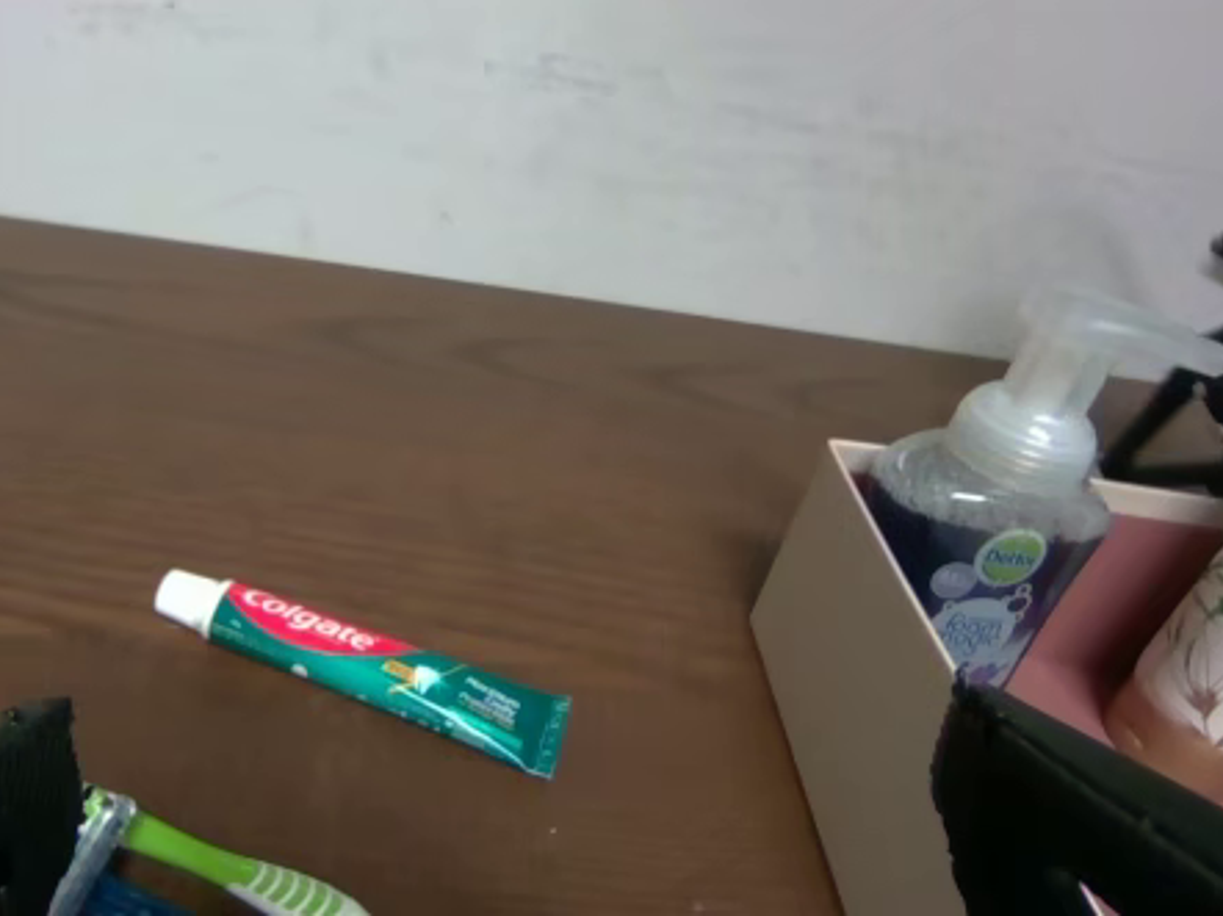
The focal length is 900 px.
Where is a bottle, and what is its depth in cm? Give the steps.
Pixel: (991, 516)
Edge pixels: (957, 412), (1108, 520)
Span in the image = sqrt((1108 - 957)^2 + (520 - 412)^2) = 186 px
Physical span ≈ 6.2 cm
Depth = focal length * physical span / span in the image = 900 * 6.2 / 186 = 30.0 cm
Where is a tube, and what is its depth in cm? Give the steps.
Pixel: (413, 682)
Edge pixels: (155, 597), (560, 739)
Span in the image = sqrt((560 - 155)^2 + (739 - 597)^2) = 429 px
Physical span ≈ 14.6 cm
Depth = focal length * physical span / span in the image = 900 * 14.6 / 429 = 30.6 cm
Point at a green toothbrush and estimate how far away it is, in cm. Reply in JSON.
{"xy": [228, 873], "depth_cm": 23.8}
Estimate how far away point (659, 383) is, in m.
0.540
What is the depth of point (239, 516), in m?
0.375
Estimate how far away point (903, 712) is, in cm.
25.7
